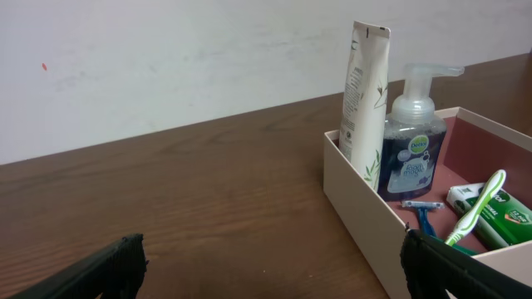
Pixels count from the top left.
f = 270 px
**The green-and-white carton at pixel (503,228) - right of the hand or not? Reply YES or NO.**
YES.

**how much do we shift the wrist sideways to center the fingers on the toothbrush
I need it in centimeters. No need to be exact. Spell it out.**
Twenty centimetres right.

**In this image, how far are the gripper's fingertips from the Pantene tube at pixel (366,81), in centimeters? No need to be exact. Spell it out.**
Twenty centimetres.

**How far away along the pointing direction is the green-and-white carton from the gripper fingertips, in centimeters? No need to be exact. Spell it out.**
Thirteen centimetres.

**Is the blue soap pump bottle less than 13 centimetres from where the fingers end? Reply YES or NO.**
NO.

